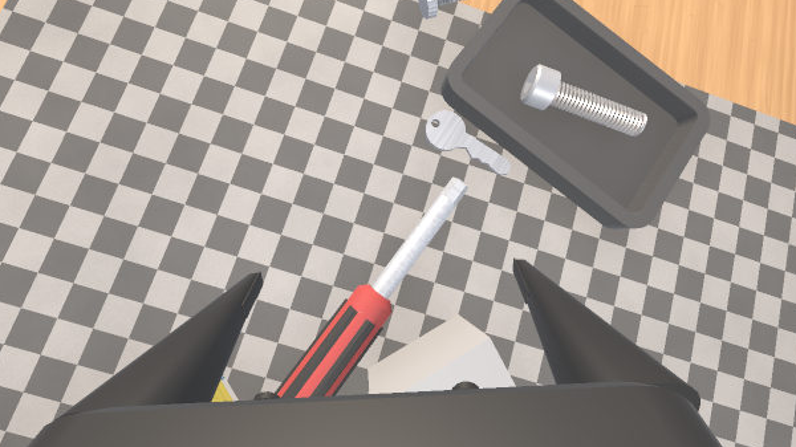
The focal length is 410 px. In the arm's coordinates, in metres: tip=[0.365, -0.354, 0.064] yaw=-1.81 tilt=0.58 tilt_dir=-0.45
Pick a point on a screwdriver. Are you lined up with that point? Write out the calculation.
Screwdriver: pixel (364, 312)
Spot straight below the gripper: (380, 263)
Offset right in the picture ≈ -0.008 m
Offset up in the picture ≈ -0.016 m
Picture right, in the arm's axes = (cos(yaw), sin(yaw)) = (cos(-1.81), sin(-1.81)) = (-0.237, -0.972)
Picture up, in the arm's axes = (-sin(yaw), cos(yaw)) = (0.972, -0.237)
Move = offset right × picture right + offset up × picture up = -0.008 × (-0.237, -0.972) + (-0.016) × (0.972, -0.237) = (-0.014, 0.012) m
Goal = tip + move = (0.365, -0.354) + (-0.014, 0.012) = (0.351, -0.342) m
Length of the move = √((-0.014)² + 0.012²) = 0.018 m
Lined up (within 0.02 m)? 0.018 < 0.02, so yes
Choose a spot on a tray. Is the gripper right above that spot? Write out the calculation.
Tray: pixel (568, 134)
Spot straight below the gripper: (380, 263)
Offset right in the picture ≈ 0.092 m
Offset up in the picture ≈ 0.055 m
Picture right, in the arm's axes = (cos(yaw), sin(yaw)) = (cos(-1.81), sin(-1.81)) = (-0.237, -0.972)
Picture up, in the arm's axes = (-sin(yaw), cos(yaw)) = (0.972, -0.237)
Move = offset right × picture right + offset up × picture up = 0.092 × (-0.237, -0.972) + 0.055 × (0.972, -0.237) = (0.032, -0.102) m
Goal = tip + move = (0.365, -0.354) + (0.032, -0.102) = (0.397, -0.456) m
Length of the move = √(0.032² + (-0.102)²) = 0.107 m
Lined up (within 0.02 m)? 0.107 ≥ 0.02, so no
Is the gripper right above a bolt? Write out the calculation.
Bolt: pixel (579, 101)
Spot straight below the gripper: (380, 263)
Offset right in the picture ≈ 0.091 m
Offset up in the picture ≈ 0.067 m
Picture right, in the arm's axes = (cos(yaw), sin(yaw)) = (cos(-1.81), sin(-1.81)) = (-0.237, -0.972)
Picture up, in the arm's axes = (-sin(yaw), cos(yaw)) = (0.972, -0.237)
Move = offset right × picture right + offset up × picture up = 0.091 × (-0.237, -0.972) + 0.067 × (0.972, -0.237) = (0.044, -0.104) m
Goal = tip + move = (0.365, -0.354) + (0.044, -0.104) = (0.409, -0.458) m
Length of the move = √(0.044² + (-0.104)²) = 0.113 m
Lined up (within 0.02 m)? 0.113 ≥ 0.02, so no
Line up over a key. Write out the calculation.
Key: pixel (458, 138)
Spot straight below the gripper: (380, 263)
Offset right in the picture ≈ 0.038 m
Offset up in the picture ≈ 0.055 m
Picture right, in the arm's axes = (cos(yaw), sin(yaw)) = (cos(-1.81), sin(-1.81)) = (-0.237, -0.972)
Picture up, in the arm's axes = (-sin(yaw), cos(yaw)) = (0.972, -0.237)
Move = offset right × picture right + offset up × picture up = 0.038 × (-0.237, -0.972) + 0.055 × (0.972, -0.237) = (0.044, -0.050) m
Goal = tip + move = (0.365, -0.354) + (0.044, -0.050) = (0.409, -0.404) m
Length of the move = √(0.044² + (-0.050)²) = 0.067 m
Already lined up (within 0.02 m)? 0.067 ≥ 0.02, so no
